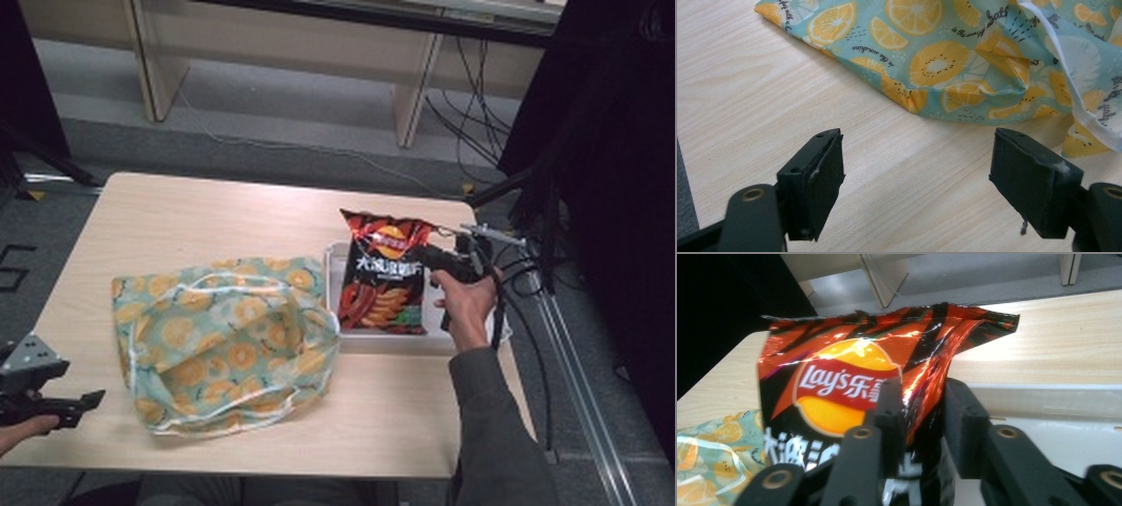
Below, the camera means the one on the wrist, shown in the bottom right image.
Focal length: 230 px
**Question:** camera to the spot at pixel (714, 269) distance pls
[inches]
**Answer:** 42.7 in.

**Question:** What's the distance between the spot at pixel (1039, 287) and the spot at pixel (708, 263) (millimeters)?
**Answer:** 1700 mm.

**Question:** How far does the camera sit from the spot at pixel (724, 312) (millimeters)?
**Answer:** 1117 mm.

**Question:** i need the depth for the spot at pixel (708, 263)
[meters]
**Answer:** 1.065 m.

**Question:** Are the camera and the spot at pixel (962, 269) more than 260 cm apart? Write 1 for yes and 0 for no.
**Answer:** 0

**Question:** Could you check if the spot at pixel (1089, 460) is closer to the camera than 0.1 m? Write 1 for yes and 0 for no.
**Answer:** 0

